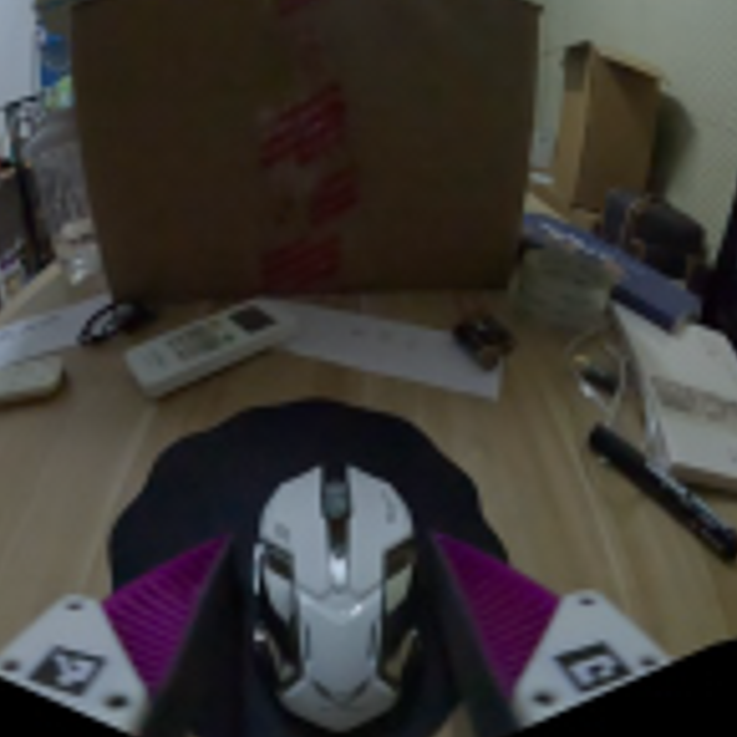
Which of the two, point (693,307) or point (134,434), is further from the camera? point (693,307)
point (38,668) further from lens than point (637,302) no
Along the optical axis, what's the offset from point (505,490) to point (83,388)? 2.0 in
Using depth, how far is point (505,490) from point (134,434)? 9.3 in
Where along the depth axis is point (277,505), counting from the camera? 7.8 in
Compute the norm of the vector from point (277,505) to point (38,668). 5.7 in
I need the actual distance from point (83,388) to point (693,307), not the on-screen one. 24.8 in
